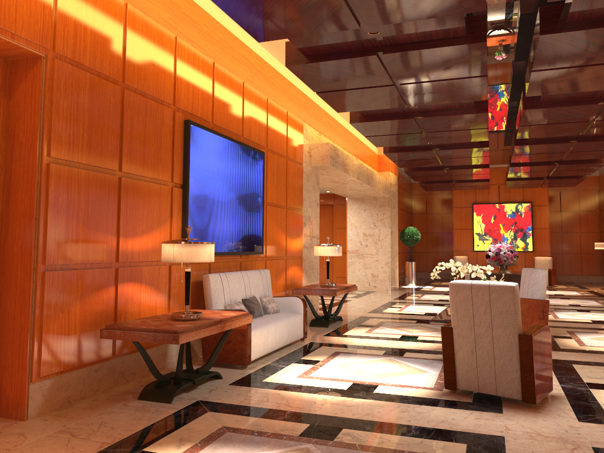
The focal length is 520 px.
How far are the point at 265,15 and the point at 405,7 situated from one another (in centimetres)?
122

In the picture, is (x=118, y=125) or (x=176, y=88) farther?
(x=176, y=88)

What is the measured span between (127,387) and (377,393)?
2.17m

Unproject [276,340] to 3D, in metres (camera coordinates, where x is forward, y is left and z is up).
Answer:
(5.91, 0.29, -1.52)

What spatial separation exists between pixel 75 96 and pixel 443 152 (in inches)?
337

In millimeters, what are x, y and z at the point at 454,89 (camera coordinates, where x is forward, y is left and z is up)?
(6789, -1981, 1502)

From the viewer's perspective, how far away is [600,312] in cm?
1024

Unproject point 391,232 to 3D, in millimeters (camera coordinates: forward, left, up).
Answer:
(15464, -2661, -784)

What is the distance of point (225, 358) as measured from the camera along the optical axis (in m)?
5.31

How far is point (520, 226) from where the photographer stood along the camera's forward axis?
18.4m

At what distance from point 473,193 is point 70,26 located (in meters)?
17.0

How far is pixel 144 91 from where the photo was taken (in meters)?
4.96

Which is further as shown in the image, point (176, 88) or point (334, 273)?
point (334, 273)

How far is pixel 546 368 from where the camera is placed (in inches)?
167

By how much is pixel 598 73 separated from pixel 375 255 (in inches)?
385

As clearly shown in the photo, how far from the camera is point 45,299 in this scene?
3808 millimetres

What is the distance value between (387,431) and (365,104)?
16.4 ft

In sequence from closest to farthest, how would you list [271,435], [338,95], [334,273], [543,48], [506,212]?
[271,435], [543,48], [338,95], [334,273], [506,212]

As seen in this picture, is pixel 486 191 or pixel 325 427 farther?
pixel 486 191

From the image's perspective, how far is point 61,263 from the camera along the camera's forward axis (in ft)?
13.0

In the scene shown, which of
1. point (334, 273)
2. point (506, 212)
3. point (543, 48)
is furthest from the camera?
point (506, 212)

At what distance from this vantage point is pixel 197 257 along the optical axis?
435 cm

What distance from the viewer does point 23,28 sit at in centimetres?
368
